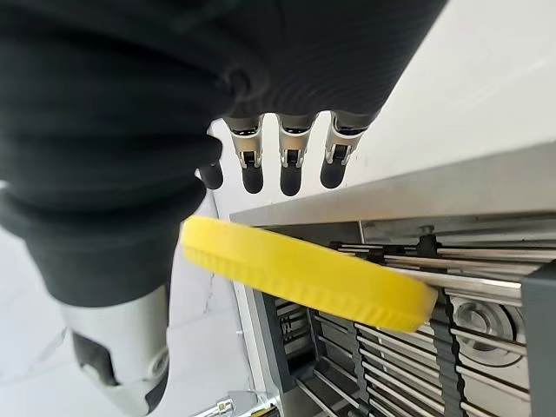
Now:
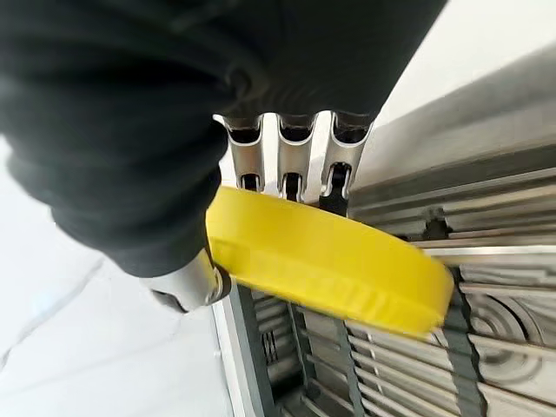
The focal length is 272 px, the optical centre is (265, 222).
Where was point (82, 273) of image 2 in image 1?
hidden
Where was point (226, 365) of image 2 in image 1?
[247, 341]
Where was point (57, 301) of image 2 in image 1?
hidden
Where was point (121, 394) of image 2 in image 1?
hidden
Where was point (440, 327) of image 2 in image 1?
[428, 319]
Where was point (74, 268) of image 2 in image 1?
hidden
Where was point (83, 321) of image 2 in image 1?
hidden
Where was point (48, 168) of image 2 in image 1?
on the gripper
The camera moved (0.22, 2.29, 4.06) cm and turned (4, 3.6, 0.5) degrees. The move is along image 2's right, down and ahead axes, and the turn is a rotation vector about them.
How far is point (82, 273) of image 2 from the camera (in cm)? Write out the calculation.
Match in image 1: hidden, so can't triangulate
Estimated depth ≈ 36.2 cm
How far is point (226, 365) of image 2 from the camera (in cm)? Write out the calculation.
Match in image 1: (247, 341)
Lens distortion: small
Corrected for the turn = (247, 341) rotated by (-4, -3.6, -0.5) degrees = (230, 365)
Disparity in x = 230 - 226 = 4 px, too small to triangulate
Estimated depth ≈ 44.6 cm
